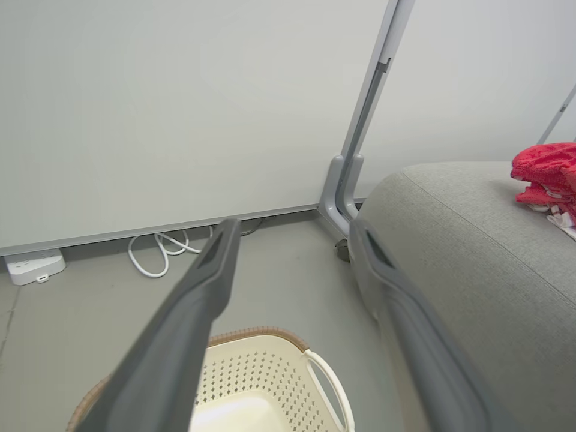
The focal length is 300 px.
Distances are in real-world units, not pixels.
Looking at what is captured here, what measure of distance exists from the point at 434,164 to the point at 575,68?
1.09m

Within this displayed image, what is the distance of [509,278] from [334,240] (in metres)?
0.54

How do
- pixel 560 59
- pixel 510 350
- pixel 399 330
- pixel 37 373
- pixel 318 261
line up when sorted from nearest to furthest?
pixel 399 330 < pixel 510 350 < pixel 37 373 < pixel 318 261 < pixel 560 59

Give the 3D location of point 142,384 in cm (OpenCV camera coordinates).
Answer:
(-2.7, 3.1, 5.5)

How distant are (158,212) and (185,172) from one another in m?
0.11

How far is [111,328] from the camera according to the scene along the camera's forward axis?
1.818ft

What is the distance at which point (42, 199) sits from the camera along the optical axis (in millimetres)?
537

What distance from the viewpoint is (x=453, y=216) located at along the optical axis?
1.494ft

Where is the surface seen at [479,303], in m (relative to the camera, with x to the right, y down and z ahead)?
(0.272, 0.125, 0.400)

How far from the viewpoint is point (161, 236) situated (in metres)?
0.76

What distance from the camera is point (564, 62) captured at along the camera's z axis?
997mm

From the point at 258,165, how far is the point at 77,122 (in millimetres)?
356

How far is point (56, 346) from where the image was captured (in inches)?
20.06

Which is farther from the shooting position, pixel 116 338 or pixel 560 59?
pixel 560 59

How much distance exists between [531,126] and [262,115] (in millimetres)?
1245

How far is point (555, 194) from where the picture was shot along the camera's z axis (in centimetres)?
41.5

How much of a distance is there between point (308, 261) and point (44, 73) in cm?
65.0

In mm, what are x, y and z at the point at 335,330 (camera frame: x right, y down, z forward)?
(102, 249, 635)

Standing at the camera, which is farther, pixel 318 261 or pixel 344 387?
pixel 318 261

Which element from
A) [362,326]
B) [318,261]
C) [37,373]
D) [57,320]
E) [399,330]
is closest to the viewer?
[399,330]

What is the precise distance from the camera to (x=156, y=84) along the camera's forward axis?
0.51 m

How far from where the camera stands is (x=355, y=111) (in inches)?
29.01

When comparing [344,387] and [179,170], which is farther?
[179,170]
